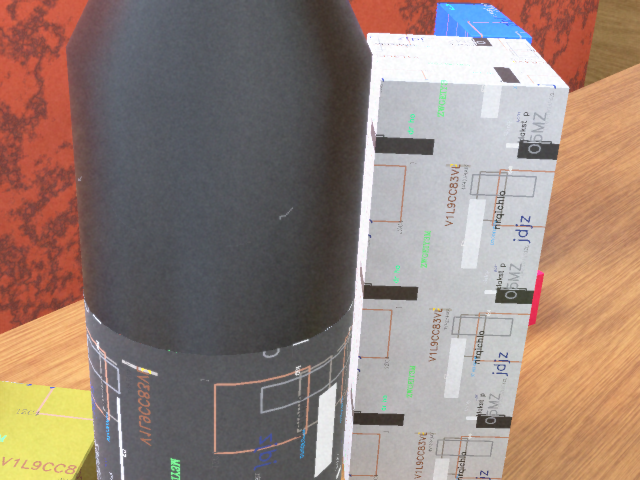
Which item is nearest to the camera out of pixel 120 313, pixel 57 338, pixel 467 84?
pixel 120 313

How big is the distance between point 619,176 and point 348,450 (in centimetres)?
50.2

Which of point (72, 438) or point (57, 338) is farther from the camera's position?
point (57, 338)

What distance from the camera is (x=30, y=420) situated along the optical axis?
0.432m

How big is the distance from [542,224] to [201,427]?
0.553 ft

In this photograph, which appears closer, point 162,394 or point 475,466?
point 162,394

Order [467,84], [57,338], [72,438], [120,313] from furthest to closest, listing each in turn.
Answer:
[57,338] > [72,438] > [467,84] > [120,313]

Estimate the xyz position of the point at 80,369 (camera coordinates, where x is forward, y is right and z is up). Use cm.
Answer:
(52.0, -13.6, -7.3)

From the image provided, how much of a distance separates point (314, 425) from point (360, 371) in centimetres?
10.9

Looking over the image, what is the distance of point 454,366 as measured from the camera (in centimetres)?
39.8

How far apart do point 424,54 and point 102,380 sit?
0.185 metres

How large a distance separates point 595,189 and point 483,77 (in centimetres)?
48.7

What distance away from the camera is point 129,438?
0.285 m

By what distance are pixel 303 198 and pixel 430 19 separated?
1031 millimetres

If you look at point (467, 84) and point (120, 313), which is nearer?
point (120, 313)

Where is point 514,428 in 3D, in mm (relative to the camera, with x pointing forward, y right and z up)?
(491, 104, -101)

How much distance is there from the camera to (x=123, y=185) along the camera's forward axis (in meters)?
0.246

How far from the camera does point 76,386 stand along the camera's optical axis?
50.5 cm

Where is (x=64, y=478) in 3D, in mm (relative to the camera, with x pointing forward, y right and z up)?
(397, -111, -103)

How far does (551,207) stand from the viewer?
2.496 ft

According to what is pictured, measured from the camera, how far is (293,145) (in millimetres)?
240

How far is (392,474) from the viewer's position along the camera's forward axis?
0.423 metres

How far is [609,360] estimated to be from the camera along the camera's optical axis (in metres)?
0.556
